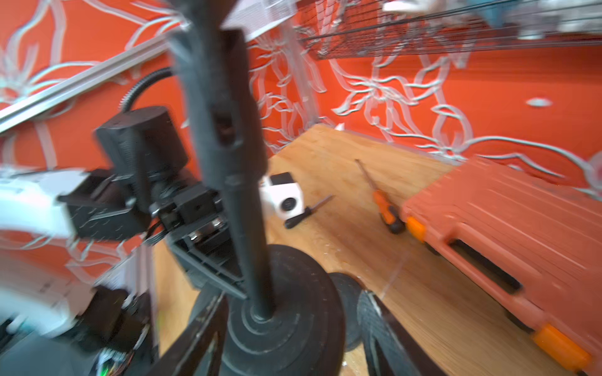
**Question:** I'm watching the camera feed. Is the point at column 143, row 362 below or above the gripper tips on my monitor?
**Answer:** below

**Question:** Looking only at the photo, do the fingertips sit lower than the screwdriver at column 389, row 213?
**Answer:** yes

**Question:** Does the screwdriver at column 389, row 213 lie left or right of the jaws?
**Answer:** right

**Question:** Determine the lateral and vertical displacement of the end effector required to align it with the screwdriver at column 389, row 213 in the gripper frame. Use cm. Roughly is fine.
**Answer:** 19 right, then 15 down

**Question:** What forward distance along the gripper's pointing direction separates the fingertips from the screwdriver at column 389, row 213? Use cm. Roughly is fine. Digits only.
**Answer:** 29

